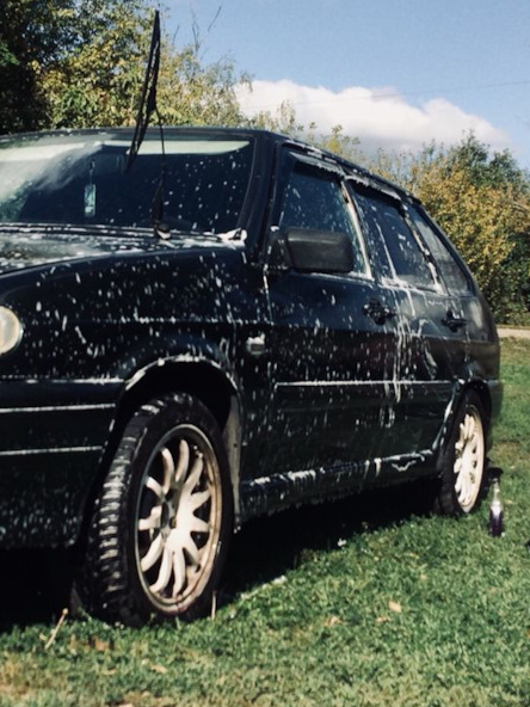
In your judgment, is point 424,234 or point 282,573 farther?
point 424,234

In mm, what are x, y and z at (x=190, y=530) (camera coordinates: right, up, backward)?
(-241, -570, -4034)

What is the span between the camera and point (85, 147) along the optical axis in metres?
4.88

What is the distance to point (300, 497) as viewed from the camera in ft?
15.5

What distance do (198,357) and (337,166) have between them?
1858 mm

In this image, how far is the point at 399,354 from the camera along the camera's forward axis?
5.56 metres

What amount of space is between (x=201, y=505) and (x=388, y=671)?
837mm

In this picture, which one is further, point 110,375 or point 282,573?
point 282,573

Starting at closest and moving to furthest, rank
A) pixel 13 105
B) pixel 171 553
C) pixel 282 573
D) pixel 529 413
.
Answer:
pixel 171 553 → pixel 282 573 → pixel 529 413 → pixel 13 105

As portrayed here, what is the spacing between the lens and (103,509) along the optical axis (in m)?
3.63

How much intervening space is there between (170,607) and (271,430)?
2.70 ft

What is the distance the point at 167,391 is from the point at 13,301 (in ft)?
2.50

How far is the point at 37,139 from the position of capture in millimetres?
5056

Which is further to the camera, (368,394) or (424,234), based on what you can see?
(424,234)

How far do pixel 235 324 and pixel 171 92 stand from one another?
27.7 metres

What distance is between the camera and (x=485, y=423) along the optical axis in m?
6.90

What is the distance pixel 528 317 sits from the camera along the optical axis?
36019mm

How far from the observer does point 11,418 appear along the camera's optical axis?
130 inches

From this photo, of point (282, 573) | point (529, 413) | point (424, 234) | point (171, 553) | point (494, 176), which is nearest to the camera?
point (171, 553)

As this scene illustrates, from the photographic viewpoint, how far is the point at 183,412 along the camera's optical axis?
3906 millimetres

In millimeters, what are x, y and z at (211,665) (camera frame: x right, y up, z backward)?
(-152, -885, -3569)

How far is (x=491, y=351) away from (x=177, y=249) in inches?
134

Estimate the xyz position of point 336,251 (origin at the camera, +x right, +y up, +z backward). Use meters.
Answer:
(0.26, 0.38, -4.61)
